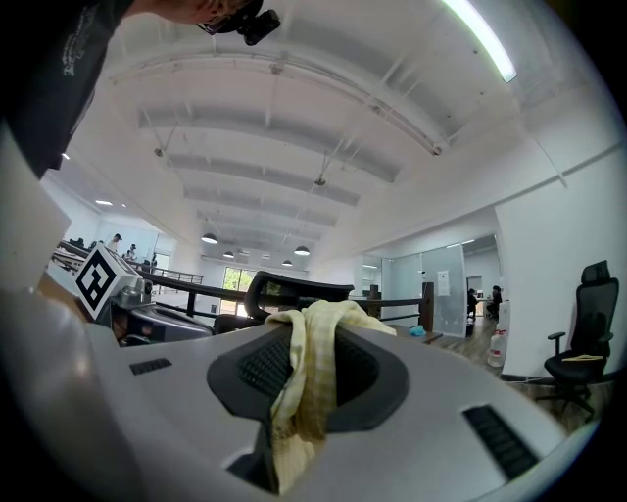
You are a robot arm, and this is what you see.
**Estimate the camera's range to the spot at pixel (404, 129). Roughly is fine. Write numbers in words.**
Six feet

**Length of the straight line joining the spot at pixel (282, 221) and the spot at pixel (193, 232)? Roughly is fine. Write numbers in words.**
Thirteen feet

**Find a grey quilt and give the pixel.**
Not in view

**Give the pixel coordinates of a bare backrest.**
(293, 290)

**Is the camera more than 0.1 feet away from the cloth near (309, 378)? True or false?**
True

